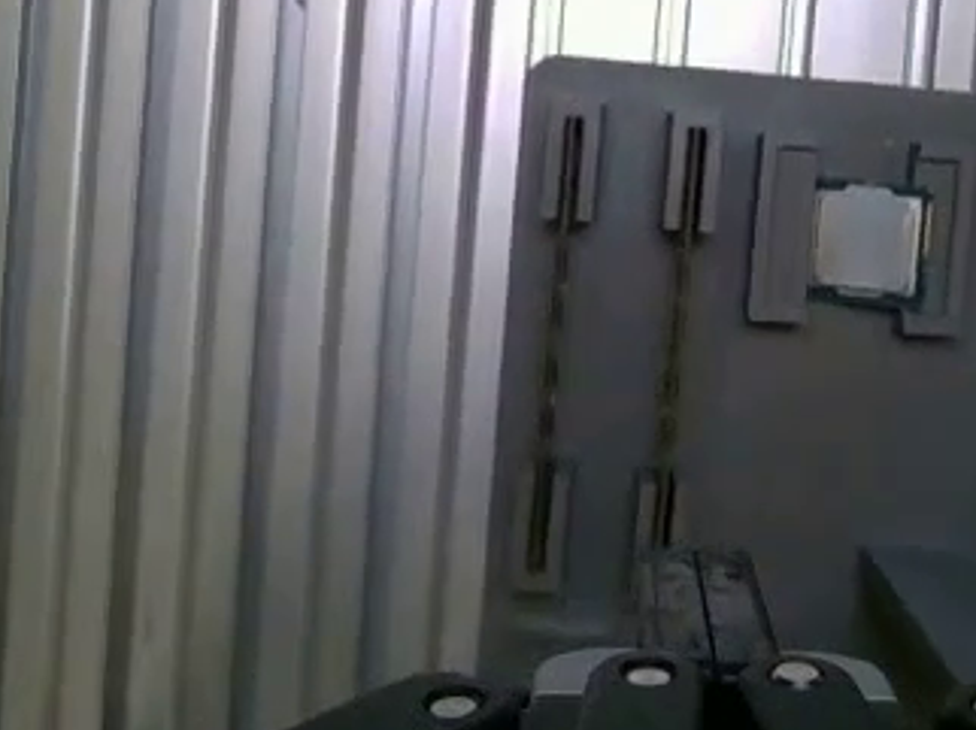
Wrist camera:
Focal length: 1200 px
Question: Of the left or right border of the picture, which does the ram sit away from?
Answer: left

Question: Reading across the image the way English is read, which one comes earlier, the square processor chip seen at 865,240 or the ram?
Answer: the ram

Question: Would tapping the square processor chip seen at 865,240 from the left move it closer to the middle of the image?
Answer: no

